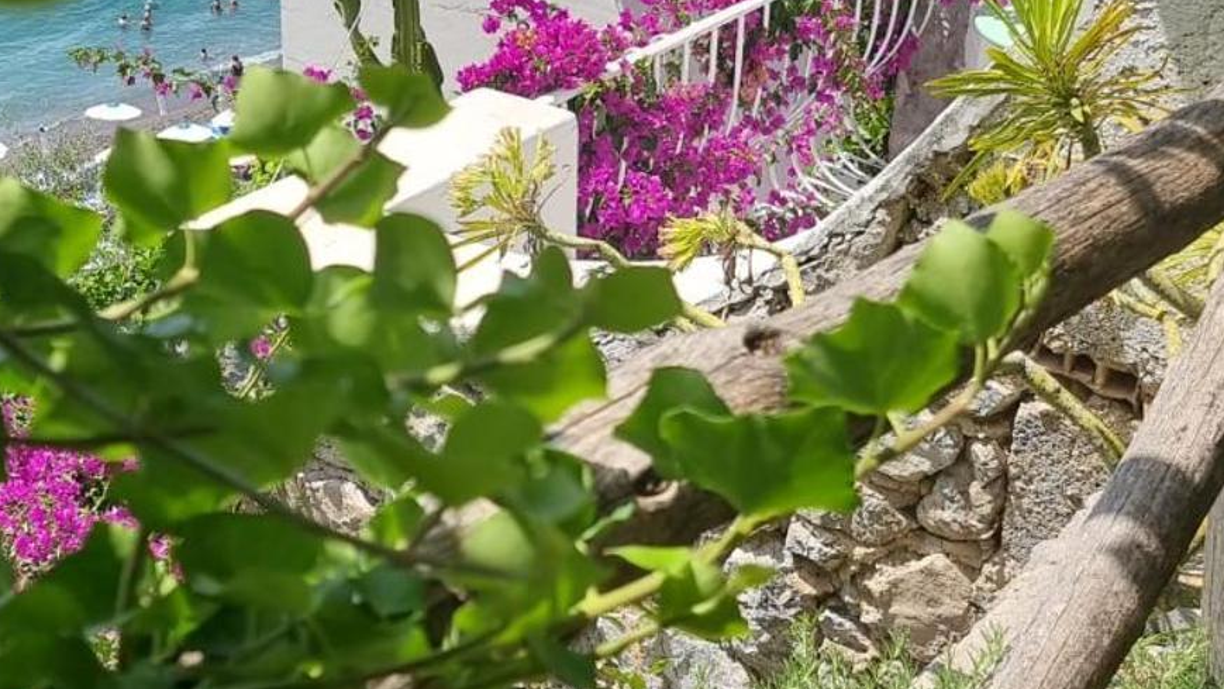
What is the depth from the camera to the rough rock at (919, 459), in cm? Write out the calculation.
Edge pixels: (879, 489), (966, 436)
Actual size parallel to the image plane ≈ 18.1 cm
Size in the image = √((966 − 879)² + (489 − 436)²) = 102 px
Focal length ≈ 1800 px
Depth = focal length × actual size ÷ size in the image = 1800 × 18.1 ÷ 102 = 319.4 cm
